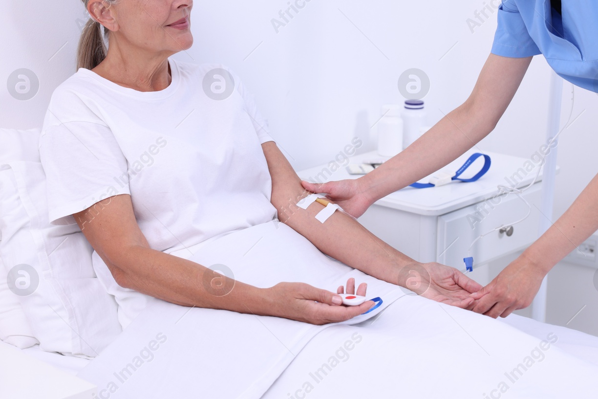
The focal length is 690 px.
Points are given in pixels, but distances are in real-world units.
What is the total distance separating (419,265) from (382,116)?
30.2 inches

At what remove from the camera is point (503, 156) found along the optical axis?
2.18m

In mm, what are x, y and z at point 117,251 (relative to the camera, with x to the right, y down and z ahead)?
(-331, 94, 1277)

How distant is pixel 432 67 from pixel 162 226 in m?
1.40

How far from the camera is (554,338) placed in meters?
1.33

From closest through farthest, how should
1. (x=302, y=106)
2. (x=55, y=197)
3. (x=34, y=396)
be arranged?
(x=34, y=396), (x=55, y=197), (x=302, y=106)

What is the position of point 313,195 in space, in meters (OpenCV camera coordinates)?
(0.03, -0.01, 1.58)

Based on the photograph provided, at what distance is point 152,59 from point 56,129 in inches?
10.0

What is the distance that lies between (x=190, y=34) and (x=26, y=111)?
1.32 feet

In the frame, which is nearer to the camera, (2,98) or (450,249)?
(2,98)

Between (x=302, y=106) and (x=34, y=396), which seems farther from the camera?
(x=302, y=106)

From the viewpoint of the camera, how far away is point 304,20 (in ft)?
6.66

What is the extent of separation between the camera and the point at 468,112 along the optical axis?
150cm

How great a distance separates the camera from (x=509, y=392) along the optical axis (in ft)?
3.19

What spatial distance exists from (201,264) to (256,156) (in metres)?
0.32

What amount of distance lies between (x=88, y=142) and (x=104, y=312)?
13.1 inches

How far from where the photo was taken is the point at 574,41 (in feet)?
4.10

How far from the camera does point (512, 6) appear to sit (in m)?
1.36

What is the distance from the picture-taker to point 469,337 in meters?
1.10

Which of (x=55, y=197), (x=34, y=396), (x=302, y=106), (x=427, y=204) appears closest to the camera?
(x=34, y=396)

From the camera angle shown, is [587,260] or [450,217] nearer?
[450,217]

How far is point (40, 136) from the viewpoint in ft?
4.45

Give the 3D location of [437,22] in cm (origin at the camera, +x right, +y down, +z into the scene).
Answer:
(49, -62, 242)
